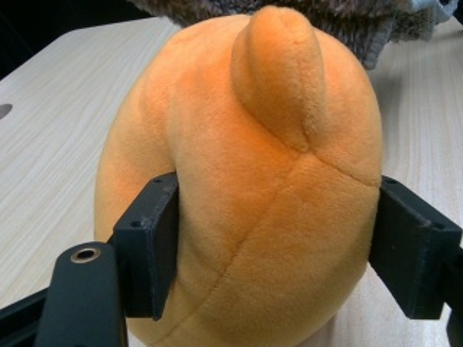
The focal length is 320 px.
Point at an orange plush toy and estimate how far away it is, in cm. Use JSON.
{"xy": [248, 114], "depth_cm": 7.1}
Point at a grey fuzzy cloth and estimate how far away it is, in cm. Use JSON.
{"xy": [368, 23], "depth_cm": 18.2}
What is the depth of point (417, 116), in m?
0.221
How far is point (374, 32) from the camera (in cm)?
18.2
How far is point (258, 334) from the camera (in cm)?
8.1
